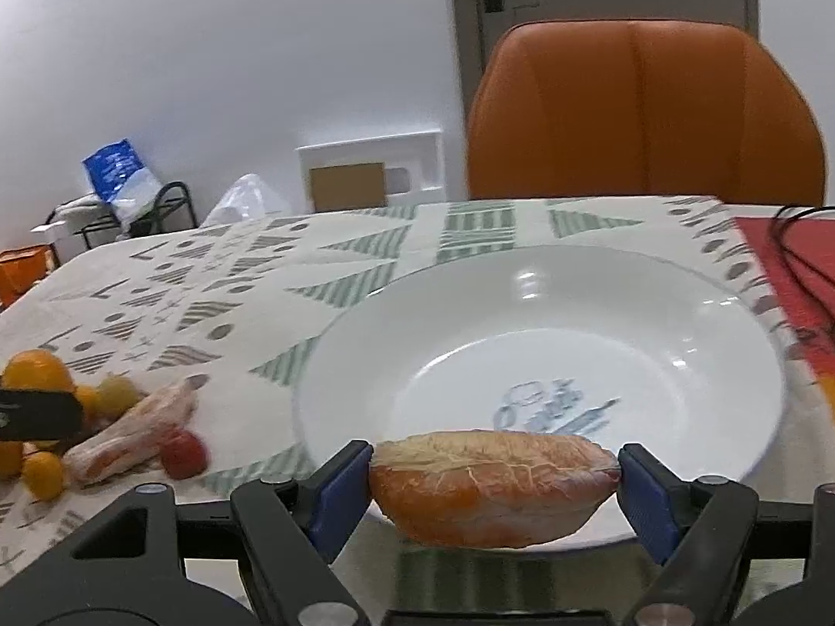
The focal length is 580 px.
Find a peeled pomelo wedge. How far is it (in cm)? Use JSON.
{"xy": [494, 487], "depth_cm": 12.4}
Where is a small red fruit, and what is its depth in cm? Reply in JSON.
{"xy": [183, 453], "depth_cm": 23.2}
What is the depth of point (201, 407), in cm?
27.9
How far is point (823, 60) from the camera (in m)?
1.082
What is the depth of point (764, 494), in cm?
20.1
